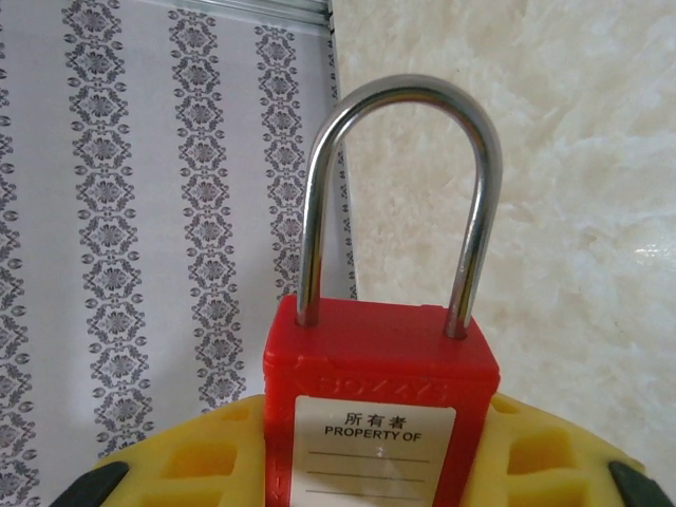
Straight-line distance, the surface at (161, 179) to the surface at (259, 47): 277 millimetres.
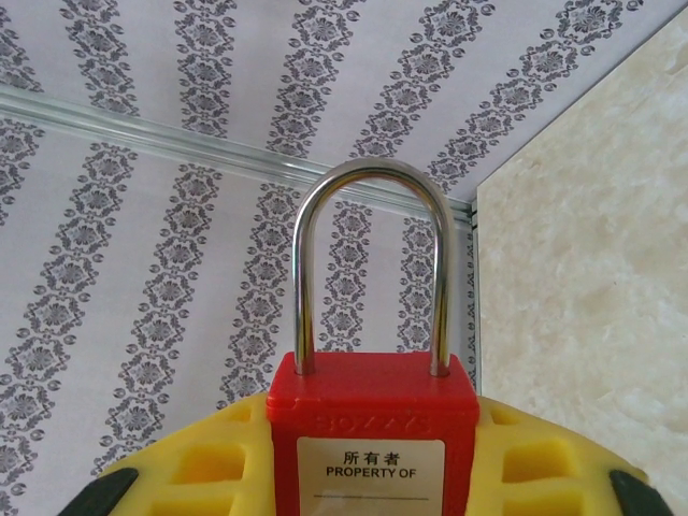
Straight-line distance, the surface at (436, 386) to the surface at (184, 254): 629 millimetres.
